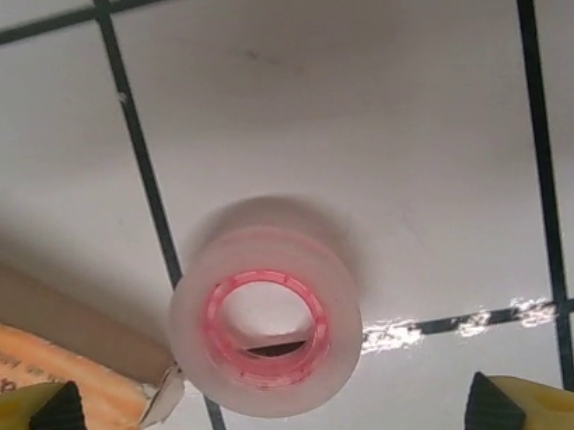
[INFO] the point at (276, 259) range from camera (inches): 5.9
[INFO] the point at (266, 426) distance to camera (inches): 6.4
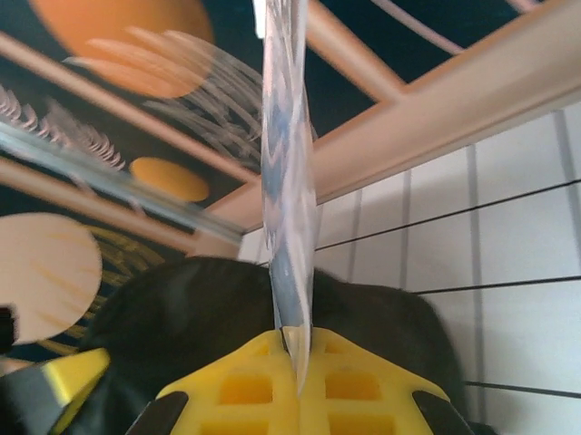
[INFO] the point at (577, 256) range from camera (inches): 13.1
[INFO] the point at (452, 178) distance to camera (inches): 18.9
